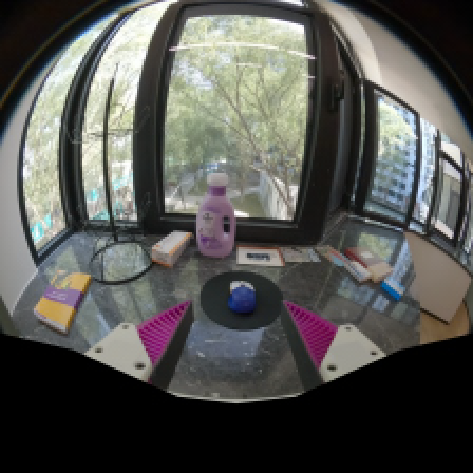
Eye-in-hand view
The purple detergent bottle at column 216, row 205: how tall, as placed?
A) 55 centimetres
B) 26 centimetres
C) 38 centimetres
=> B
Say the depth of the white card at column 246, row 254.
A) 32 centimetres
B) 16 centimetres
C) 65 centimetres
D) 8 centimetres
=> C
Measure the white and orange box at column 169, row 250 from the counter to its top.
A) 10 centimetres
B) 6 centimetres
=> B
